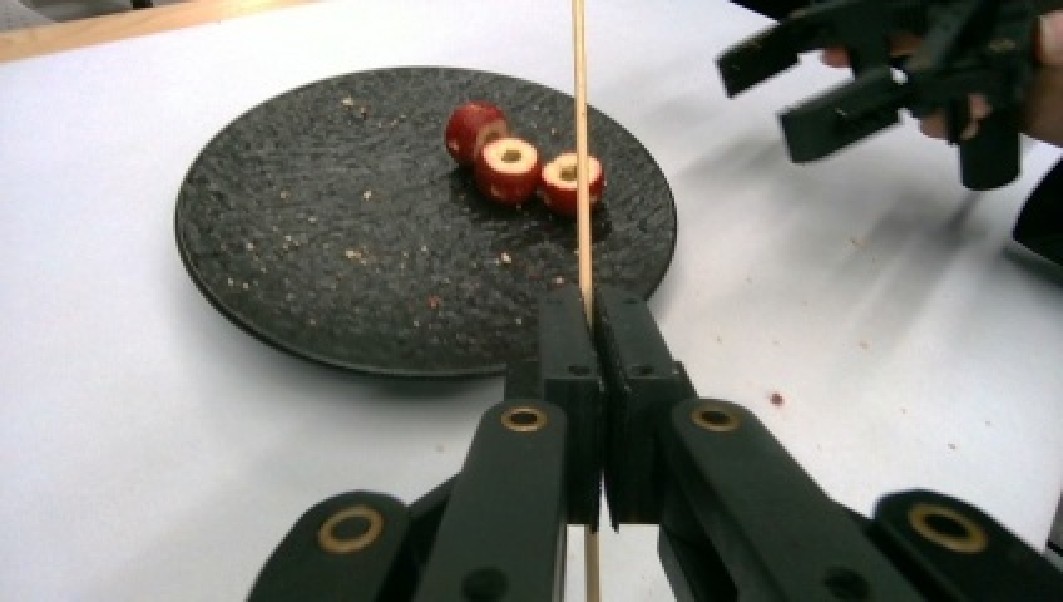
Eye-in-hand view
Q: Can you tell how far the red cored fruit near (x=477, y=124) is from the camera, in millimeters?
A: ~250 millimeters.
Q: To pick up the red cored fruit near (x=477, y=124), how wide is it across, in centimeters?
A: ~2.9 centimeters.
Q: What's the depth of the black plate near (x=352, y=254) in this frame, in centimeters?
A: ~21.9 centimeters.
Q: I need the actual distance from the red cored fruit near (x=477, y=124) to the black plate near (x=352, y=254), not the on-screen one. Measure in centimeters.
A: ~8.5 centimeters.
